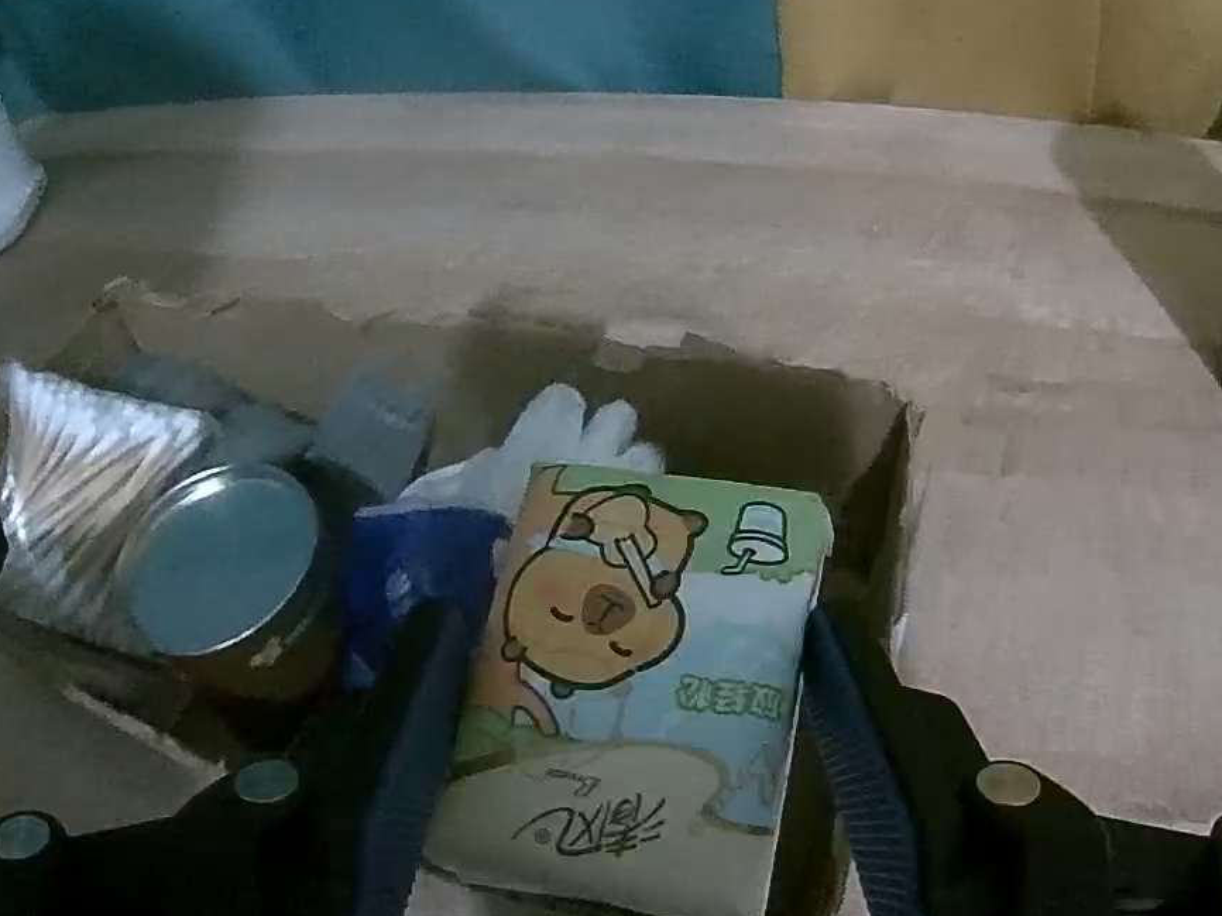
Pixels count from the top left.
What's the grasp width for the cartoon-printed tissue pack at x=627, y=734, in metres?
My estimate is 0.043 m.
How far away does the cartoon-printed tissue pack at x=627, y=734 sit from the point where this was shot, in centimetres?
That's 10.5 cm.
